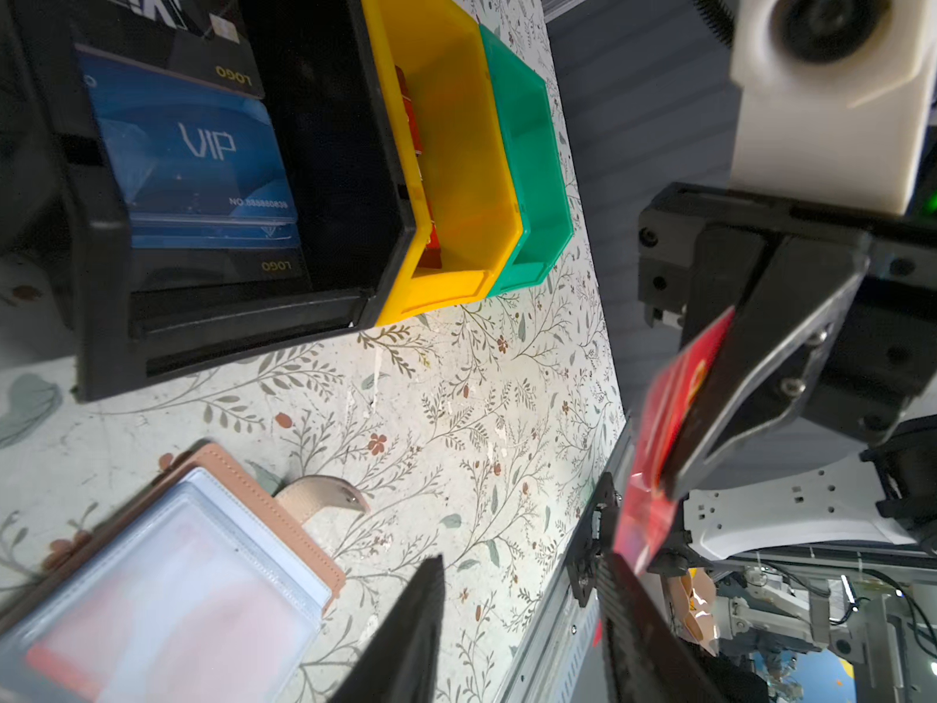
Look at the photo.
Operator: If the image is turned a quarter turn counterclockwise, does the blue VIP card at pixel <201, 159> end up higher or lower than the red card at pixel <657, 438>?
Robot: lower
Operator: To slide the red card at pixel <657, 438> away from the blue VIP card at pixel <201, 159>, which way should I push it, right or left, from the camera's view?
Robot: right
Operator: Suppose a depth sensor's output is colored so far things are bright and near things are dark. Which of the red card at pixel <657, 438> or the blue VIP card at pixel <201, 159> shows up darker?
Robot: the red card
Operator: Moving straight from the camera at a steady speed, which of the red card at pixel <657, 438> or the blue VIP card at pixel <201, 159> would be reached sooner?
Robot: the red card
